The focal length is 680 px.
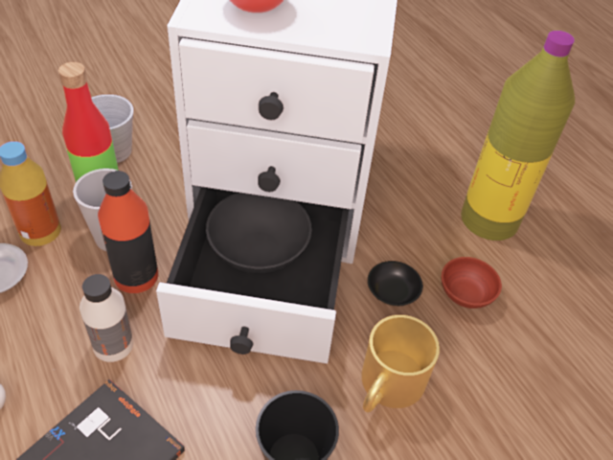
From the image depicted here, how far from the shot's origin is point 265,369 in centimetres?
82.4

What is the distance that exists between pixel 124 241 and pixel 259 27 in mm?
299

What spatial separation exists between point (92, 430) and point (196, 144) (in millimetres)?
345

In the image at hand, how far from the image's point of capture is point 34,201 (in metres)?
0.869

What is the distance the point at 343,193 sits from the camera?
2.705ft

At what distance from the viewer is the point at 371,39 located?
0.706 metres

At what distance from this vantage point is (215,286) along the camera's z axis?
0.886 m

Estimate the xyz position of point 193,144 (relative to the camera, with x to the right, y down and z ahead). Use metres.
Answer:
(-0.134, -0.102, 0.801)

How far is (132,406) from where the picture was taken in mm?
767

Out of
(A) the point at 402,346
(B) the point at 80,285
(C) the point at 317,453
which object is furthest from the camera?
(B) the point at 80,285

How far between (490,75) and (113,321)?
843 millimetres

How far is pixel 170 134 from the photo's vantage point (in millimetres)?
1094

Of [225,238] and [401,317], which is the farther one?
[225,238]

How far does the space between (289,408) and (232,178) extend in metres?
0.286

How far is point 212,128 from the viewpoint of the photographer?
0.781 metres

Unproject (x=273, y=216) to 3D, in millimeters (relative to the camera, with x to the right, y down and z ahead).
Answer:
(-47, -20, 952)

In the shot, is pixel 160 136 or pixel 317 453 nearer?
pixel 317 453

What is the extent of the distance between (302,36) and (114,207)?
11.39 inches

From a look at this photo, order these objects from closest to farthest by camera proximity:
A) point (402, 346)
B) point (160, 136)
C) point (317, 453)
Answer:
point (317, 453)
point (402, 346)
point (160, 136)

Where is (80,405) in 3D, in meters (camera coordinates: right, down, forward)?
(-0.255, 0.199, 0.764)

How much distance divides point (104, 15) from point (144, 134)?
0.364 meters

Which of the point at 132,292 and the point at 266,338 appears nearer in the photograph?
the point at 266,338

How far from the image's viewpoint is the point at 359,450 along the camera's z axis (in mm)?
763
